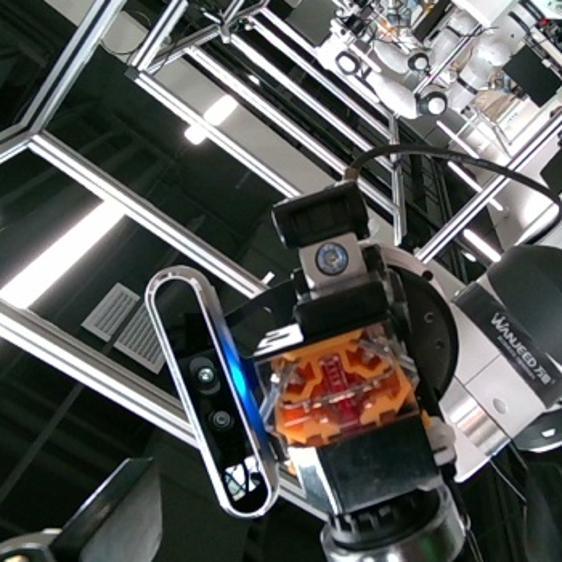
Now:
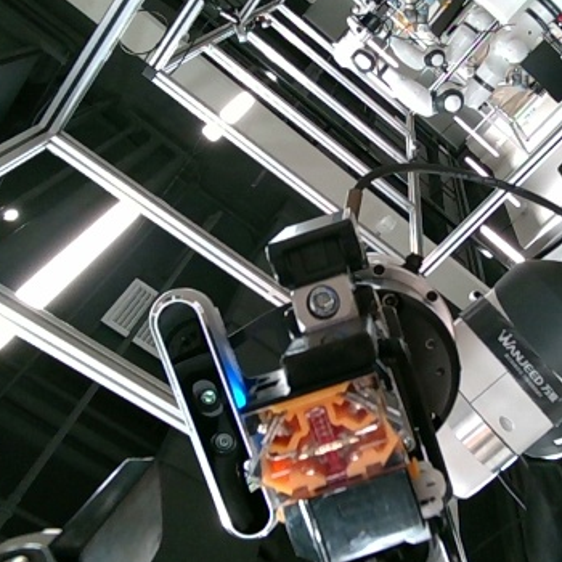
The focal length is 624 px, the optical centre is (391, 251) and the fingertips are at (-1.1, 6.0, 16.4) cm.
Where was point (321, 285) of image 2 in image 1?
[329, 242]
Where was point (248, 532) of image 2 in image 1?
[246, 511]
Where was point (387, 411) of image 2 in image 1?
[400, 359]
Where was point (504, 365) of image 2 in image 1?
[498, 347]
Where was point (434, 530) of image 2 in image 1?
[446, 479]
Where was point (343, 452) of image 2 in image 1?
[356, 400]
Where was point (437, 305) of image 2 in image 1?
[433, 284]
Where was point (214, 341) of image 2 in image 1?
[211, 318]
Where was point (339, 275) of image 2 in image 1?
[347, 234]
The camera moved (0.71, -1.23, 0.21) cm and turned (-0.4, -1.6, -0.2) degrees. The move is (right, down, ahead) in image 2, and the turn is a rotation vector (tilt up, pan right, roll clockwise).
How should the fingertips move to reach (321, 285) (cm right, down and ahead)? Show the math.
Match in image 1: (329, 242)
Lens distortion: small
With the camera's turn undone = (329, 242) rotated by (0.4, 1.6, 0.2) degrees = (347, 237)
Shift in y = 237 - 285 = -48 px
Pixels from centre = 237 - 251 = -14 px
Depth = (focal length × move down - pixels from centre × move ahead) / shift = (624 × (-1.23) - (-14) × 0.21) / (-48) = (-767.52 - (-2.94)) / (-48) = -764.58 / (-48) = 15.9 cm
Right of the camera = (x - centre x) × depth / focal length = (321 - 391) × 15.9 / 624 = -1.8 cm
Down from the camera = (y - centre y) × depth / focal length = (285 - 251) × 15.9 / 624 = 0.9 cm
Offset = (right, down, depth) - fingertips = (-1.8, 0.9, 15.9) - (-1.1, 6.0, 16.4) = (-0.7, -5.1, -0.5) cm
Between the fingers? no
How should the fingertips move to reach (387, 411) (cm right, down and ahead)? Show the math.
Match in image 1: (400, 359)
Lens distortion: small
With the camera's turn undone = (400, 359) rotated by (0.4, 1.6, 0.2) degrees = (417, 355)
Shift in y = 355 - 411 = -56 px
Pixels from centre = 355 - 251 = 104 px
Depth = (focal length × move down - pixels from centre × move ahead) / shift = (624 × (-1.23) - 104 × 0.21) / (-56) = (-767.52 - 21.84) / (-56) = -789.36 / (-56) = 14.1 cm
Right of the camera = (x - centre x) × depth / focal length = (387 - 391) × 14.1 / 624 = -0.1 cm
Down from the camera = (y - centre y) × depth / focal length = (411 - 251) × 14.1 / 624 = 3.6 cm
Offset = (right, down, depth) - fingertips = (-0.1, 3.6, 14.1) - (-1.1, 6.0, 16.4) = (1.0, -2.4, -2.3) cm
Between the fingers? no
